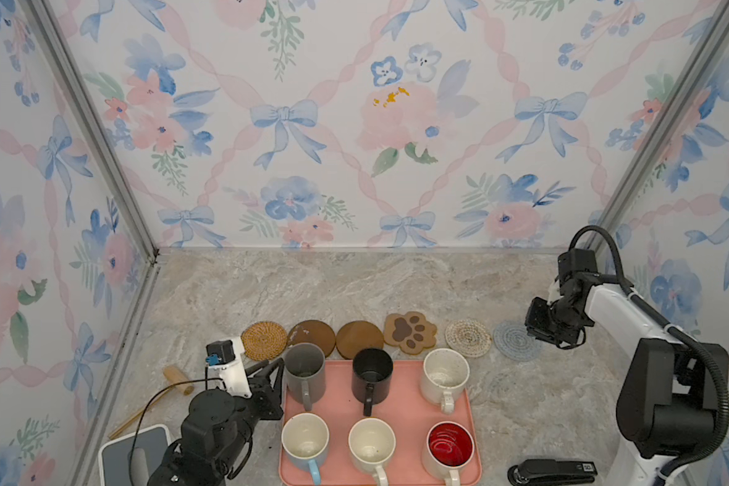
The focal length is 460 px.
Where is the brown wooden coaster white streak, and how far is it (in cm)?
(314, 332), 105.8 cm
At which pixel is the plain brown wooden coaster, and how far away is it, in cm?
(352, 337), 105.0 cm
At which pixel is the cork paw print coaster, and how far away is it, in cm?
(411, 332), 106.2 cm
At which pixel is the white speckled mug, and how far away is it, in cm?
(446, 371), 95.0 cm
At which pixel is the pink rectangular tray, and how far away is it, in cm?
(407, 410), 94.4 cm
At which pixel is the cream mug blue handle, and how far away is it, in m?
(306, 437), 0.874 m
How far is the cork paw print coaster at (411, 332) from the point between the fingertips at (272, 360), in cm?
39.5
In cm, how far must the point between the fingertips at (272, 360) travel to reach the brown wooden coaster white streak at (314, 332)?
28.4
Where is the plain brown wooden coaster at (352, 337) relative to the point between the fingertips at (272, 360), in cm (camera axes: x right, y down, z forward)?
13.9, -1.6, 26.9
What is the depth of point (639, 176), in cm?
104.3
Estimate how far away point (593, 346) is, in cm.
104.6
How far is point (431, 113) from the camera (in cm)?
98.2
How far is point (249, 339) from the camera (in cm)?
105.0
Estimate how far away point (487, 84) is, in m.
0.93
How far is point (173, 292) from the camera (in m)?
1.15
